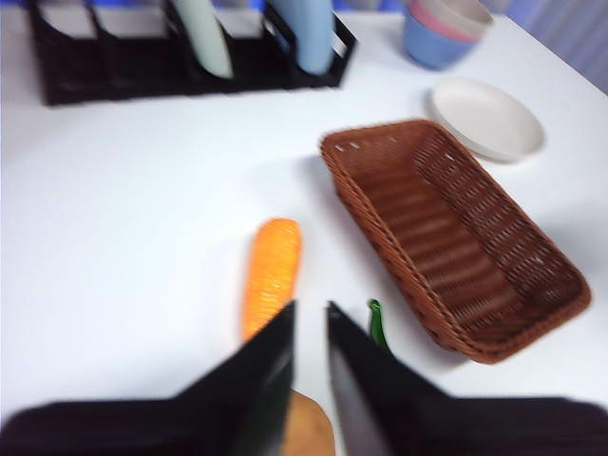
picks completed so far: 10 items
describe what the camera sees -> A white table with an empty brown basket, an orange corn-like item, a small green item, a white dish, stacked bowls and a black rack at the back, with dark gripper fingers in the foreground.
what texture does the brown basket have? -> A woven wicker look.
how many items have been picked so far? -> 10 items have been picked so far.
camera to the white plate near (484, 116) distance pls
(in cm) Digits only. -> 72.9
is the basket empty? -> Yes, it's empty.
